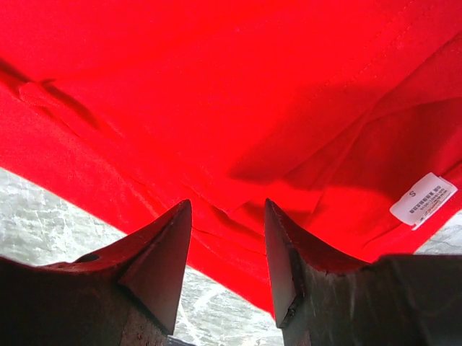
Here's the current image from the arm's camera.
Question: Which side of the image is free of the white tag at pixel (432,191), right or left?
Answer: left

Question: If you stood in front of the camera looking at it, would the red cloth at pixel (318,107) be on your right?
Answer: no

